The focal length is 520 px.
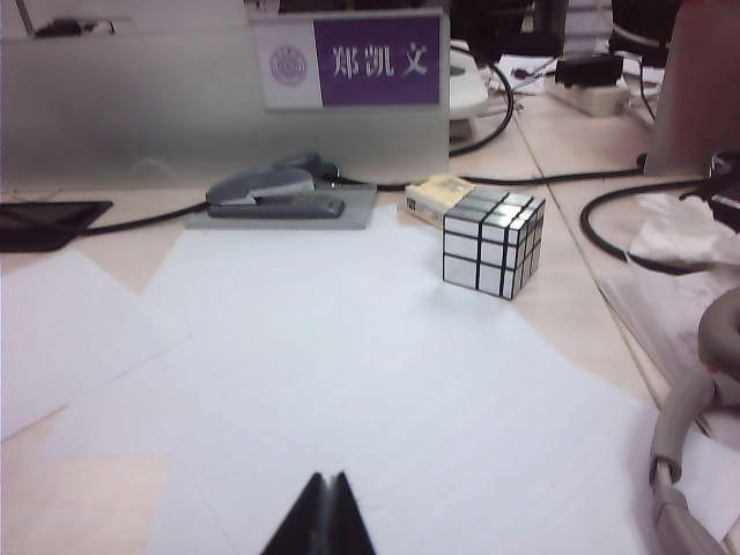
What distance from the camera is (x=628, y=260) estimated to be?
1.258 ft

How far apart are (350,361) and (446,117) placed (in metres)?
0.31

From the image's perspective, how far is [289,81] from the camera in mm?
530

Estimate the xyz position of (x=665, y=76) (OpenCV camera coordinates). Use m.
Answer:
(0.283, -0.195, 0.517)

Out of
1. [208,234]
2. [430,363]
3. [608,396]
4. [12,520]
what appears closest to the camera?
[12,520]

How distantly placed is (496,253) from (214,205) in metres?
0.29

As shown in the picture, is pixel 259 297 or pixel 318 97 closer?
pixel 259 297

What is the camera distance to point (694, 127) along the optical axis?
0.53 meters

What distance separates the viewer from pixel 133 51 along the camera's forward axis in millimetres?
536

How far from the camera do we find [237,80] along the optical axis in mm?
537

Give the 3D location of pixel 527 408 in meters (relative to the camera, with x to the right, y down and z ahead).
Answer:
(0.085, 0.075, 0.296)

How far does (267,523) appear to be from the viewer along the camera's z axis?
0.25 m

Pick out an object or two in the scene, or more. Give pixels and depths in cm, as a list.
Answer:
- small cream box (437, 197): 47.7 cm

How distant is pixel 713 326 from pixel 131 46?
1.835ft

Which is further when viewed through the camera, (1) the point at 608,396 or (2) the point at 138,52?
(2) the point at 138,52

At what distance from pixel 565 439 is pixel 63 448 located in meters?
0.27

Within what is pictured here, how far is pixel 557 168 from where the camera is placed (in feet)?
1.95

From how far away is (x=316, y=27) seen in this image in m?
0.50
